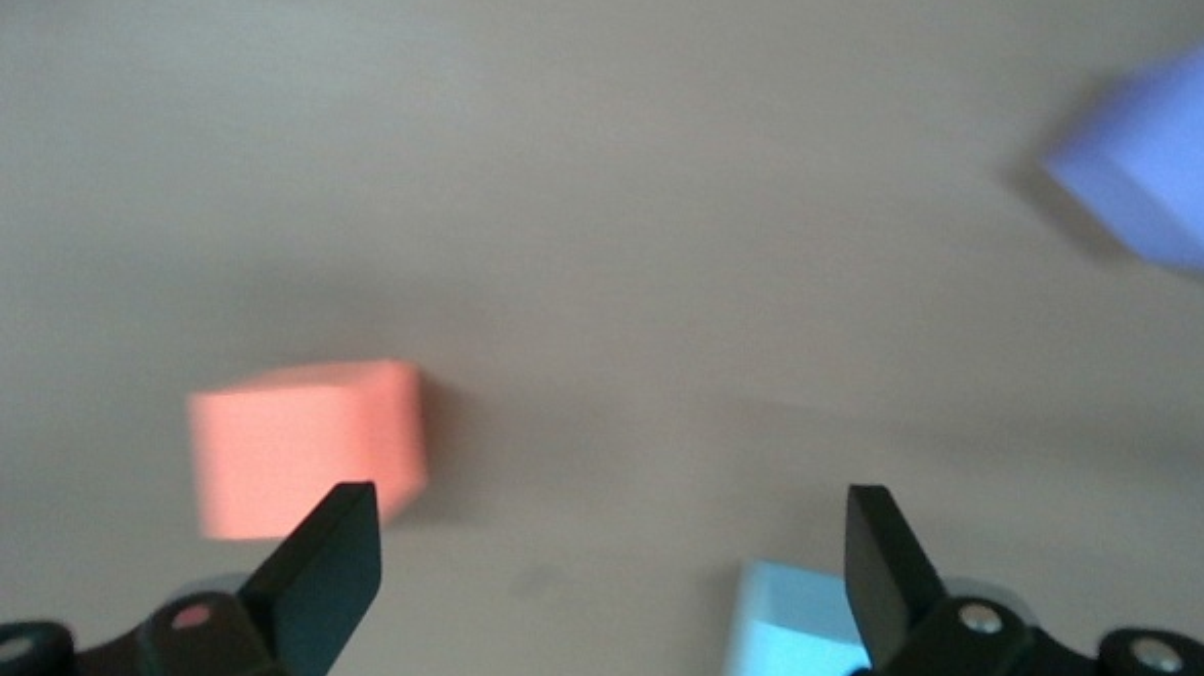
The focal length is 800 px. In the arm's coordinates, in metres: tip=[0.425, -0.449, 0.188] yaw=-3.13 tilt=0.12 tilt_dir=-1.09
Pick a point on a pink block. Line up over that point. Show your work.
Pink block: pixel (283, 435)
Going straight down, the gripper lands at: (664, 374)
Offset right in the image ≈ -0.149 m
Offset up in the image ≈ -0.014 m
Image right, in the arm's axes = (cos(yaw), sin(yaw)) = (cos(-3.13), sin(-3.13)) = (-1.000, -0.012)
Image up, in the arm's axes = (-sin(yaw), cos(yaw)) = (0.012, -1.000)
Move = offset right × image right + offset up × image up = -0.149 × (-1.000, -0.012) + (-0.014) × (0.012, -1.000) = (0.149, 0.016) m
Target = tip + move = (0.425, -0.449) + (0.149, 0.016) = (0.574, -0.433) m
Length of the move = √(0.149² + 0.016²) = 0.150 m
Lined up to begin with (within 0.02 m)? 0.150 ≥ 0.02, so no
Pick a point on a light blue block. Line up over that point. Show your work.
Light blue block: pixel (1190, 164)
Going straight down, the gripper lands at: (664, 374)
Offset right in the image ≈ 0.199 m
Offset up in the image ≈ 0.084 m
Image right, in the arm's axes = (cos(yaw), sin(yaw)) = (cos(-3.13), sin(-3.13)) = (-1.000, -0.012)
Image up, in the arm's axes = (-sin(yaw), cos(yaw)) = (0.012, -1.000)
Move = offset right × image right + offset up × image up = 0.199 × (-1.000, -0.012) + 0.084 × (0.012, -1.000) = (-0.198, -0.086) m
Target = tip + move = (0.425, -0.449) + (-0.198, -0.086) = (0.227, -0.535) m
Length of the move = √((-0.198)² + (-0.086)²) = 0.216 m
Lined up to begin with (within 0.02 m)? 0.216 ≥ 0.02, so no
